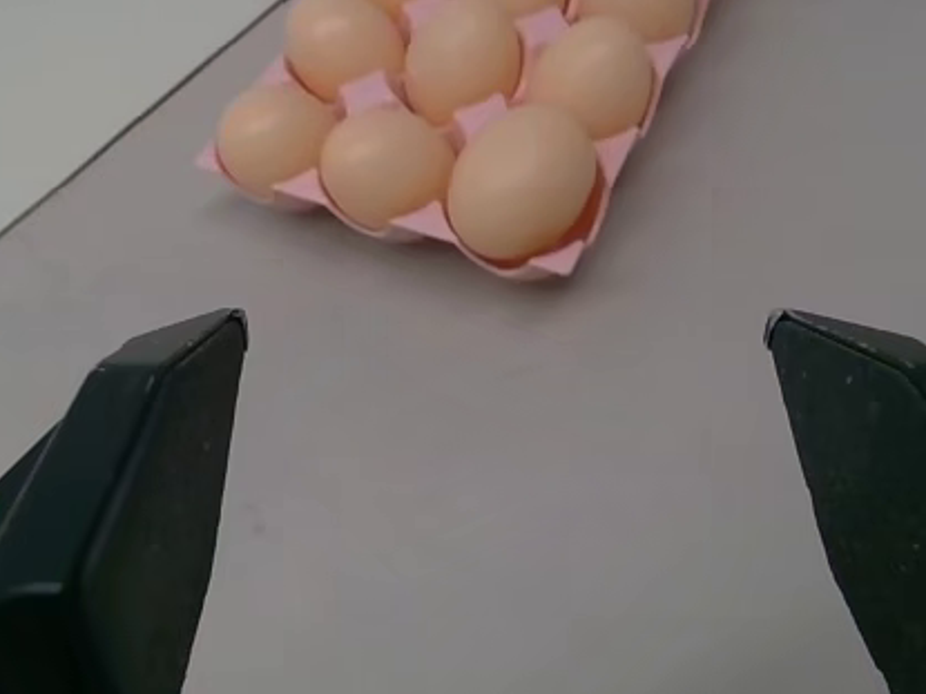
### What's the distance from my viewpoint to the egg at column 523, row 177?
25.0 centimeters

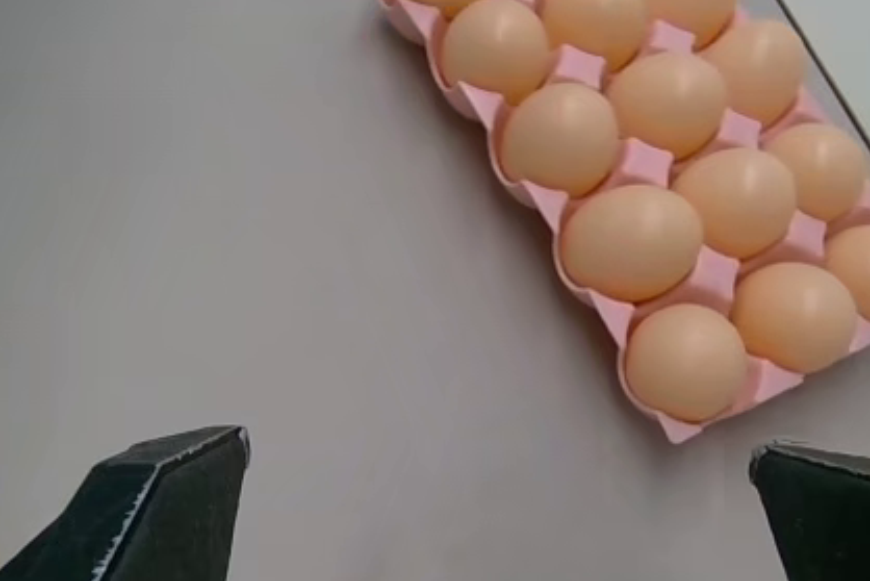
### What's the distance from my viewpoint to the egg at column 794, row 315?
27.4 centimeters

